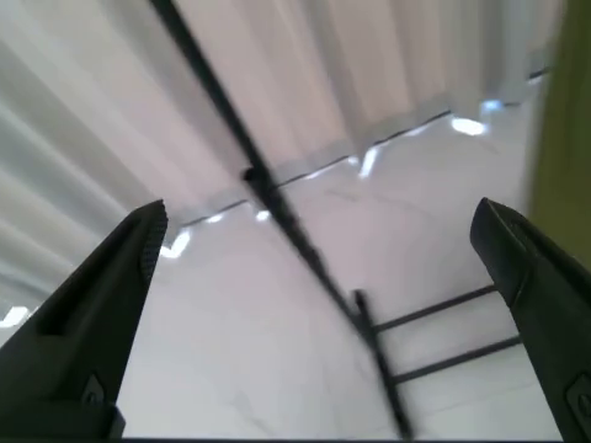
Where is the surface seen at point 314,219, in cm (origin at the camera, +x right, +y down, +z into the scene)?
(6.7, -0.5, 141.0)

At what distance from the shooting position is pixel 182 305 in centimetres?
139.3

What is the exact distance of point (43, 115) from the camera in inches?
44.25

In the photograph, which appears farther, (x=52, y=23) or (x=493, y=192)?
(x=493, y=192)

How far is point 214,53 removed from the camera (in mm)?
1141

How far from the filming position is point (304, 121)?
1.366 m

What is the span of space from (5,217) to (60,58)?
60.1cm

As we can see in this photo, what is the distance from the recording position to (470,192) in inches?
49.23

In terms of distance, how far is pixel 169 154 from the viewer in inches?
53.41

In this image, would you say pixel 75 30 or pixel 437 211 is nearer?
pixel 75 30

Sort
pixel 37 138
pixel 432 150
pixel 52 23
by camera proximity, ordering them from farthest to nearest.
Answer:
1. pixel 432 150
2. pixel 37 138
3. pixel 52 23

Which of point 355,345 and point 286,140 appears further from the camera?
point 286,140

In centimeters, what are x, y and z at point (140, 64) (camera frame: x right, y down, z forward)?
(-41.2, -41.9, 105.6)

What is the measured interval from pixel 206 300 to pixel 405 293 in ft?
2.180

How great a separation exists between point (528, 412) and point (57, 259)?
156.8 centimetres

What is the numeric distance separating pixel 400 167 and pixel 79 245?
1.204 meters

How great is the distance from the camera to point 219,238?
59.97 inches

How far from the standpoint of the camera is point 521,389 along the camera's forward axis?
91.7cm

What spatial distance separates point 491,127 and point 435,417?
3.079 ft

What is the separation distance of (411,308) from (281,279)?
42.2cm

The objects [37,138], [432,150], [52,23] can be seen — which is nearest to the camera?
[52,23]

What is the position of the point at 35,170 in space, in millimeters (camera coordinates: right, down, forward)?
(-799, -157, 1202)

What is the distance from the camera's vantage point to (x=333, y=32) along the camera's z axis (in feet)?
3.783
